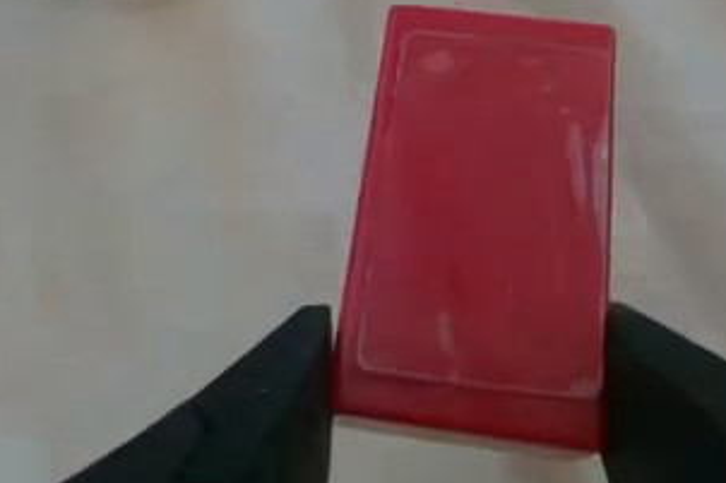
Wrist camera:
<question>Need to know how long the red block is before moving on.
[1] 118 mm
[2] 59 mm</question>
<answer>[2] 59 mm</answer>
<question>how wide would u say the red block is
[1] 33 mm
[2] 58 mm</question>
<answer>[1] 33 mm</answer>
